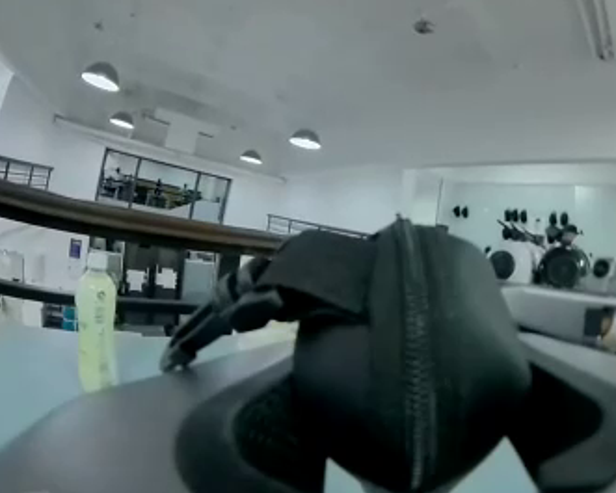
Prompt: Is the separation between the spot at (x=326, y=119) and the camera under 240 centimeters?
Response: No.

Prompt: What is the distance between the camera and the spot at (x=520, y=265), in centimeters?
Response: The depth is 125.4 centimeters.

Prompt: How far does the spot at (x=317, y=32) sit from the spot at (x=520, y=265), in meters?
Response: About 3.765 meters, straight-line.

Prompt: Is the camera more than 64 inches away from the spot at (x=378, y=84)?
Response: Yes.

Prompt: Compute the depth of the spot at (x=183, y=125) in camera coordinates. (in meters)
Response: 5.909 meters or so.

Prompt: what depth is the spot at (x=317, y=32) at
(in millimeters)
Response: Depth: 3210 millimeters.

